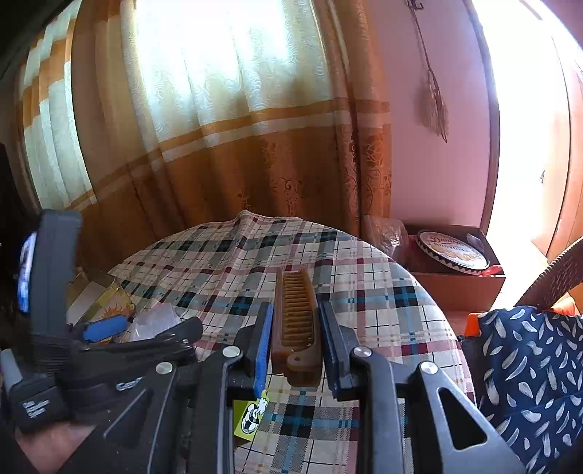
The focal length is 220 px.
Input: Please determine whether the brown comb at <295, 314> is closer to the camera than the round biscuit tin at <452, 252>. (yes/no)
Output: Yes
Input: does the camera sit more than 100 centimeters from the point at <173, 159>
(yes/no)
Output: No
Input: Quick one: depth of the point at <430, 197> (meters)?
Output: Roughly 0.644 meters from the viewpoint.
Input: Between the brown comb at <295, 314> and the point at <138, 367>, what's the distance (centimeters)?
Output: About 8.9 centimeters apart.
